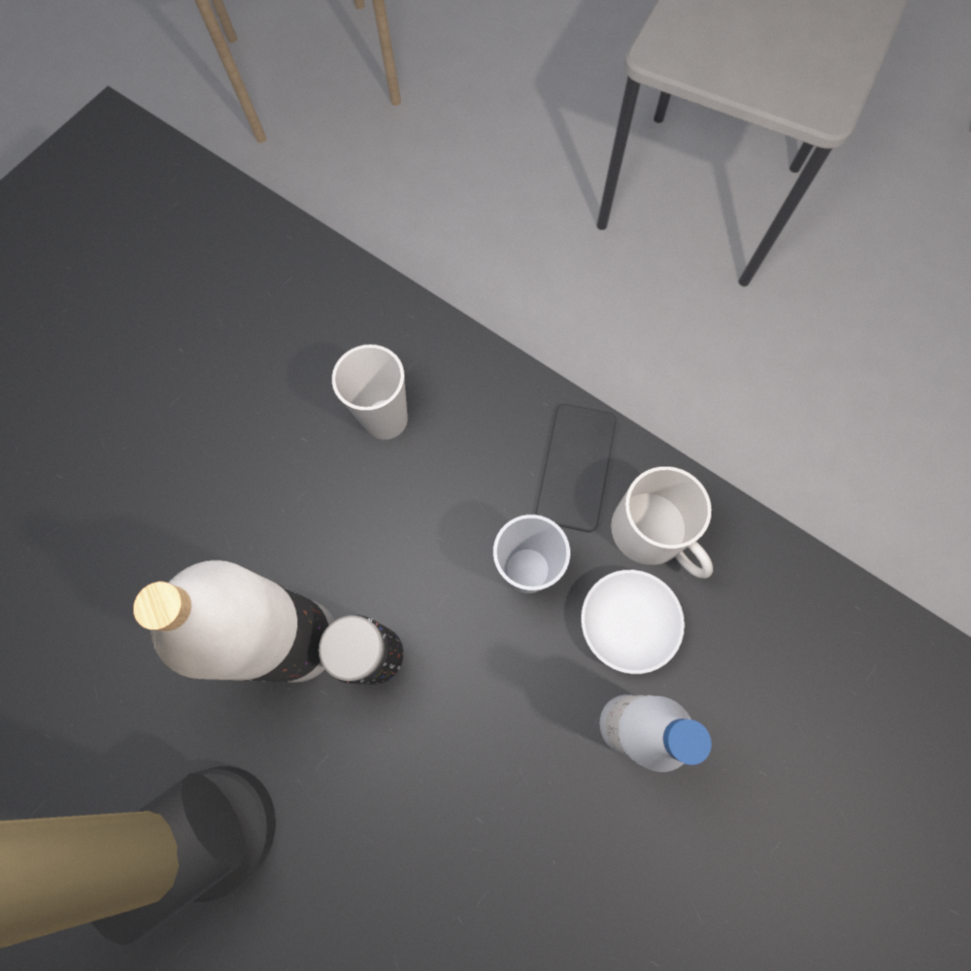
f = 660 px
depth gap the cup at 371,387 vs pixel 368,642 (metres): 0.176
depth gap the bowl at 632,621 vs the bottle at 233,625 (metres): 0.244
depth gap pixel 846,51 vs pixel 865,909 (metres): 0.601
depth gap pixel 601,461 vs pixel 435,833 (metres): 0.104
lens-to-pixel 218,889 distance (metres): 0.618
